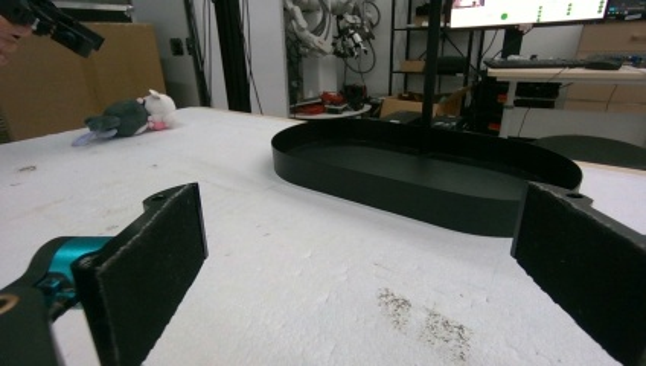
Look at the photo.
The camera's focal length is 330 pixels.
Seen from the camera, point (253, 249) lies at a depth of 23.1 cm.
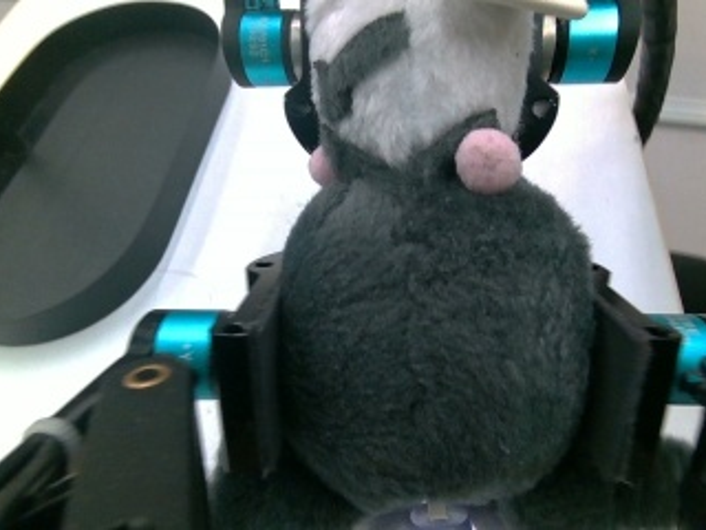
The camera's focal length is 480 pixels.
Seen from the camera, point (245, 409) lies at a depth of 6.6 cm.
